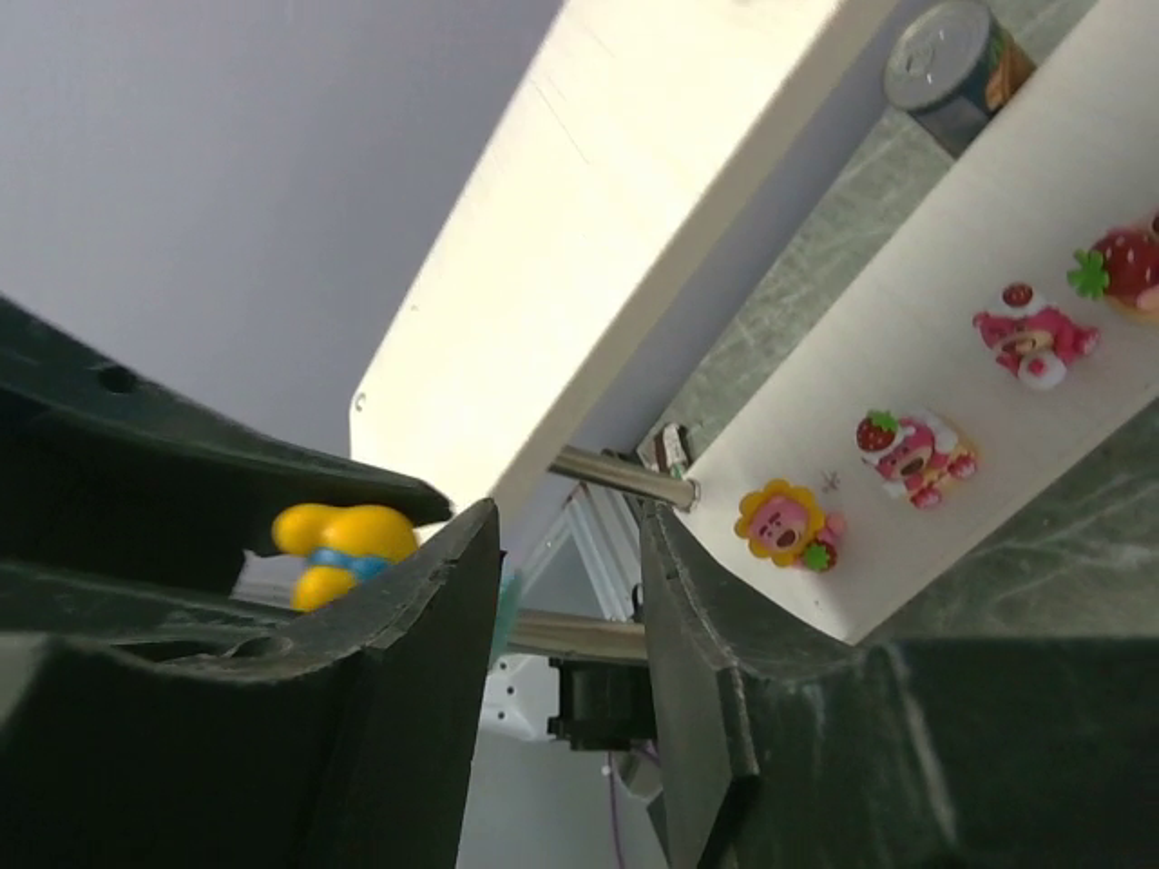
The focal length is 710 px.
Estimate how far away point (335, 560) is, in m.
0.15
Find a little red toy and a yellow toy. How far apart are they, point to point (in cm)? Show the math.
Little red toy: at (1036, 343), depth ≈ 36.5 cm
Yellow toy: at (348, 544), depth ≈ 15.3 cm
Difference across the image ≈ 29.1 cm
Depth difference = 36.5 − 15.3 = 21.2 cm
Distance = √(difference across the image² + depth difference²) = √(29.1² + 21.2²) = 36.0 cm
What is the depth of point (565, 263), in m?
0.27
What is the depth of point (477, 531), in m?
0.12
